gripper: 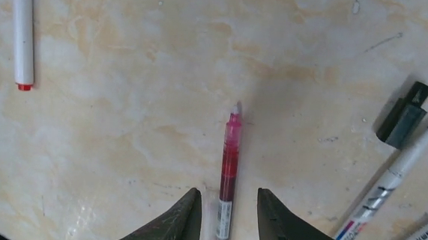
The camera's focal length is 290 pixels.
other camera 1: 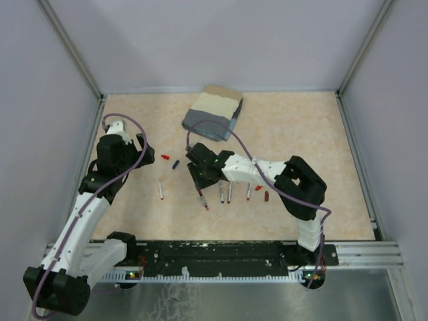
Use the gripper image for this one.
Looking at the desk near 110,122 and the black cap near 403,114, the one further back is the desk.
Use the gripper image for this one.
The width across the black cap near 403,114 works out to 1.6 cm.
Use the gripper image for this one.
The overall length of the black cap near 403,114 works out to 3.3 cm.
